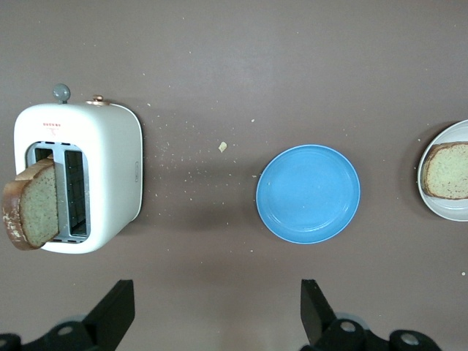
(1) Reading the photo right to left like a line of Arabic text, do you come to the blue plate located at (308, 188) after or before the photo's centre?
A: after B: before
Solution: B
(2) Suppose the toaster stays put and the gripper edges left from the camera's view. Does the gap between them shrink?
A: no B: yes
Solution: B
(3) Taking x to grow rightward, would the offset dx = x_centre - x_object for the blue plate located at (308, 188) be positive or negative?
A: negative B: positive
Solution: A
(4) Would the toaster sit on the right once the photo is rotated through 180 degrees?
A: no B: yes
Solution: B
